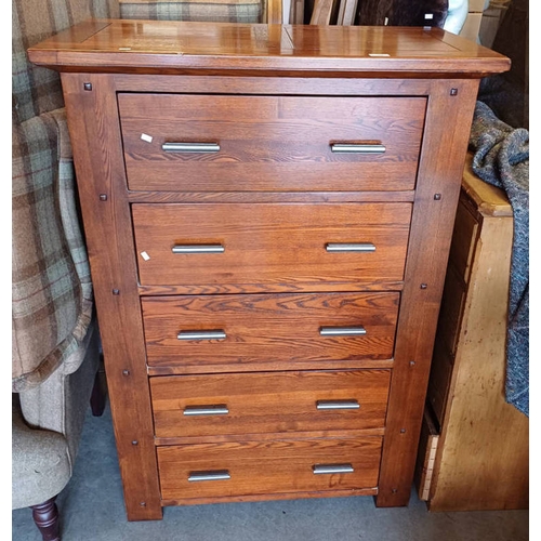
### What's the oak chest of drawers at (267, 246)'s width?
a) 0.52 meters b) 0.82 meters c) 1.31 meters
b

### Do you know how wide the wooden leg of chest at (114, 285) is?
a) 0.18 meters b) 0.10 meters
b

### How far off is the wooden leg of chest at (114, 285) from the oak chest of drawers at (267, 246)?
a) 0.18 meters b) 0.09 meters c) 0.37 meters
c

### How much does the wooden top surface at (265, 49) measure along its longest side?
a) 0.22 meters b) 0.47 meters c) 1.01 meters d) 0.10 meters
c

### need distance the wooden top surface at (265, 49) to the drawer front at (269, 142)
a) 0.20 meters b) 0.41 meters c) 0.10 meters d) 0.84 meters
a

